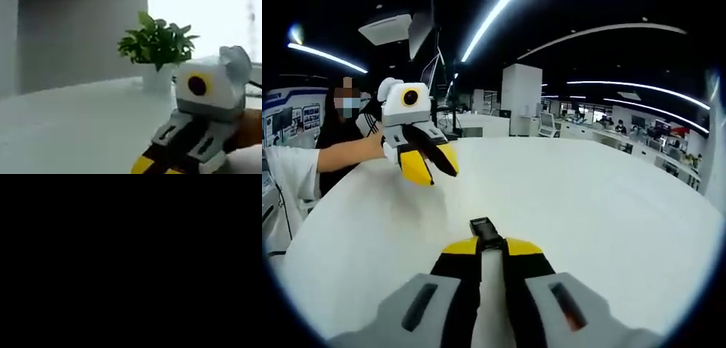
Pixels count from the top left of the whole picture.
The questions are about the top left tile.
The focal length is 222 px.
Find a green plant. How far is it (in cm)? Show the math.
Location: (157, 42)
Endpoints: (125, 31), (191, 55)
Apparent size = sqrt((191 - 125)^2 + (55 - 31)^2) = 70 px
Actual size ≈ 31.0 cm
Distance = focal length * actual size / apparent size = 222 * 31.0 / 70 = 98.3 cm
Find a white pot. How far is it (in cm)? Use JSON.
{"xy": [158, 78], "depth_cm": 94.8}
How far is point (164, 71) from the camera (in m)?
0.94
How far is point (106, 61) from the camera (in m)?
2.73
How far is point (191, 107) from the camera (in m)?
0.25
